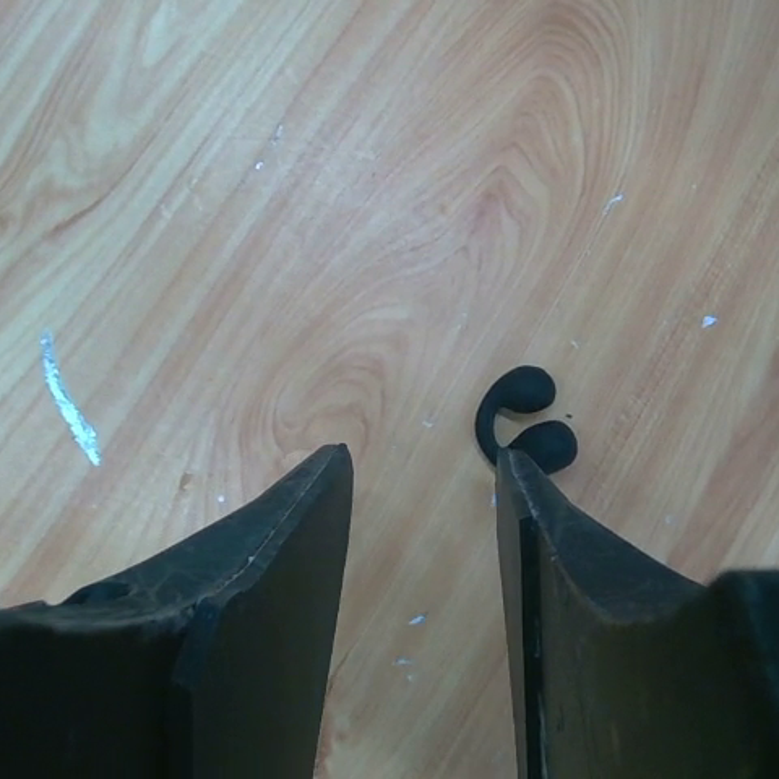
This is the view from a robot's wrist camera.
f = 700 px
fingertip approach distance the black earbud at [523, 390]: 27 millimeters
the black earbud at [523, 390] horizontal offset from tool tip: 24 millimeters to the right
